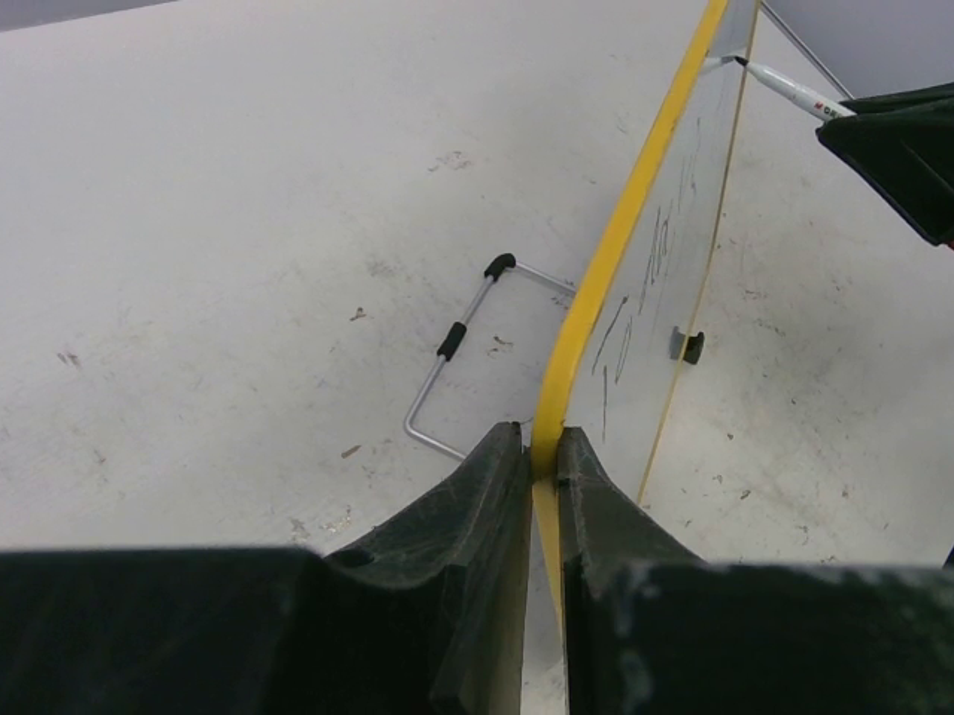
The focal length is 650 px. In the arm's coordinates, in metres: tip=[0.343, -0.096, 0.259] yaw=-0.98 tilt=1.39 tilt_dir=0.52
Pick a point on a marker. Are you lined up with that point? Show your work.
Marker: pixel (805, 97)
Spot straight below the gripper: (385, 594)
Error right in the image ≈ 0.146 m
Error up in the image ≈ 0.218 m
Image right, in the arm's axes = (cos(yaw), sin(yaw)) = (cos(-0.98), sin(-0.98)) = (0.557, -0.830)
Image up, in the arm's axes = (-sin(yaw), cos(yaw)) = (0.830, 0.557)
Move = error right · image right + error up · image up = 0.146 · (0.557, -0.830) + 0.218 · (0.830, 0.557) = (0.262, 0.000) m
New position = tip + move = (0.343, -0.096) + (0.262, 0.000) = (0.605, -0.096) m
Length of the move = √(0.262² + 0.000²) = 0.262 m
Lined up (within 0.02 m)? 0.262 ≥ 0.02, so no
